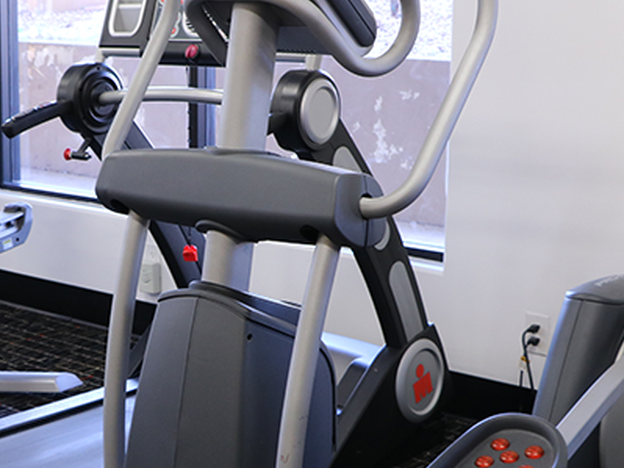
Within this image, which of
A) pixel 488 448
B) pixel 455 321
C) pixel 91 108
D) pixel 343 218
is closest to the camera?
pixel 343 218

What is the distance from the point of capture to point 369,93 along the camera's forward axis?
4.22 m

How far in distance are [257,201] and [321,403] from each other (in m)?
0.39

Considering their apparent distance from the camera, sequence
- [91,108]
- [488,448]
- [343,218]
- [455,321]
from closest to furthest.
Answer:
[343,218]
[488,448]
[91,108]
[455,321]

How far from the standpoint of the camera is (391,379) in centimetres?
328

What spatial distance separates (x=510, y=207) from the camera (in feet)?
12.3

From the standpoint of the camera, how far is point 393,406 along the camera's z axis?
3297 millimetres

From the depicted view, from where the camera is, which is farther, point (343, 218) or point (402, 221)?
point (402, 221)

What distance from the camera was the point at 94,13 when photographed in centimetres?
502

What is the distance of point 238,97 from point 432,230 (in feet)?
7.96

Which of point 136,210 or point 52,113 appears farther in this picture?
point 52,113

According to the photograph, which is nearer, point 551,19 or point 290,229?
point 290,229

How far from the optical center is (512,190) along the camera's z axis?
3.74 m

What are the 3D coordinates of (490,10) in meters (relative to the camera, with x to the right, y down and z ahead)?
(0.28, -0.36, 1.82)

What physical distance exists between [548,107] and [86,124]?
1.49 meters

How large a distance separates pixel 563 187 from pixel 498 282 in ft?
1.27

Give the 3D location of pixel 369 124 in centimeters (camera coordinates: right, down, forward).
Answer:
(21, -42, 424)

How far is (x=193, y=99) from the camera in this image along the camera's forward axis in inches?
111

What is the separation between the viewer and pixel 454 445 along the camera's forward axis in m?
2.54

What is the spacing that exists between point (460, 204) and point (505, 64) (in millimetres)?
490

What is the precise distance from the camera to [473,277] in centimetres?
384

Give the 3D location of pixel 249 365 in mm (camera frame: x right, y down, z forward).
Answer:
(-98, 205, 1705)

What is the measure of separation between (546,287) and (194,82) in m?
1.48
